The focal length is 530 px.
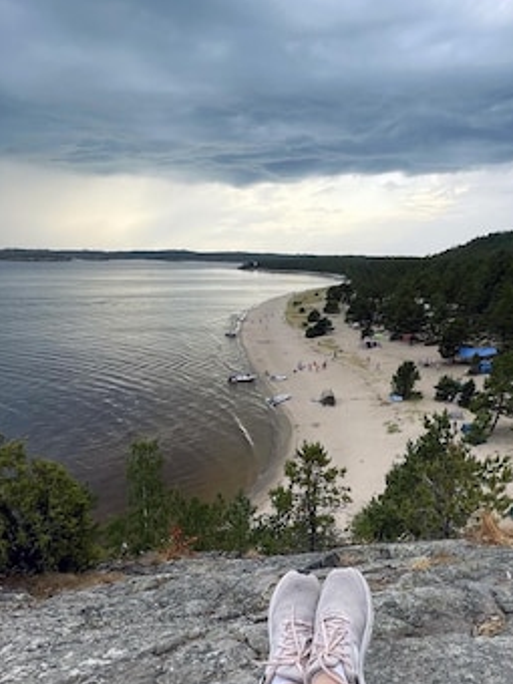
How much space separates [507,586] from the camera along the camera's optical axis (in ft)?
16.1

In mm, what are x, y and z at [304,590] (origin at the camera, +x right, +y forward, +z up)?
(399, 4062, -2030)

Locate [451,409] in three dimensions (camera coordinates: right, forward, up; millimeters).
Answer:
(16497, 41896, -5773)

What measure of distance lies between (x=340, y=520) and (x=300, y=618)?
22978mm

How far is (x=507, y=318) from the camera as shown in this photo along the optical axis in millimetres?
54927

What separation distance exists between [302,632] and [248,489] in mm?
27191

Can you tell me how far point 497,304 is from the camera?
58090 mm

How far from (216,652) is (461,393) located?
42.5m

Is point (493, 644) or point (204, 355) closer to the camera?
point (493, 644)

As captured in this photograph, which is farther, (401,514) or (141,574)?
(401,514)

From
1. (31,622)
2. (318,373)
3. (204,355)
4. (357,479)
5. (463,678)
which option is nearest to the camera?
(463,678)

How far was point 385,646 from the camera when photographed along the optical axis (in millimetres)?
3777

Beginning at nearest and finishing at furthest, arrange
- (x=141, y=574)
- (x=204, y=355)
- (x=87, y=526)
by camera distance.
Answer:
(x=141, y=574)
(x=87, y=526)
(x=204, y=355)

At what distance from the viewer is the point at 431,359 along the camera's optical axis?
203ft

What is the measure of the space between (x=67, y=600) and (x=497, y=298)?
63.7m

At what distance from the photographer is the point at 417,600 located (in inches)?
184

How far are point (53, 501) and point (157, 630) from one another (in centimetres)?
621

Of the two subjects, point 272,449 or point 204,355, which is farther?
point 204,355

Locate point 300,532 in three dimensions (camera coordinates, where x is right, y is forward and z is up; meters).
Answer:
(1.64, 18.15, -6.86)

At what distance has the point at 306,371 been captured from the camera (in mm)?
58841

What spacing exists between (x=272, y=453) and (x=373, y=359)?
104 feet

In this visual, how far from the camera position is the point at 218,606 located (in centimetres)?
583

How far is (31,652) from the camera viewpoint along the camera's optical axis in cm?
450
